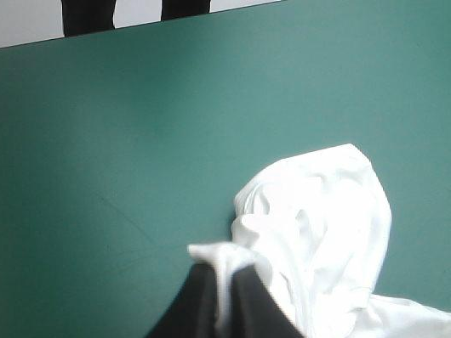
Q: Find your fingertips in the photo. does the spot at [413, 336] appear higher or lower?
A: Lower.
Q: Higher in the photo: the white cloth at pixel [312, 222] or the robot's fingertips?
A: The white cloth at pixel [312, 222].
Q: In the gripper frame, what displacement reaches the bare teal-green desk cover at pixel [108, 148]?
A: Left: 12.8 cm, down: 6.1 cm, forward: 36.3 cm.
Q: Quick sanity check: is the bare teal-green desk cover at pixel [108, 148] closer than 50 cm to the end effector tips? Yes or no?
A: Yes.
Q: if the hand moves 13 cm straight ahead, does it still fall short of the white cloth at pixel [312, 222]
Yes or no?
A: Yes.
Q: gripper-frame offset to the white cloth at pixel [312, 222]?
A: Right: 8.9 cm, down: 11.2 cm, forward: 27.2 cm.
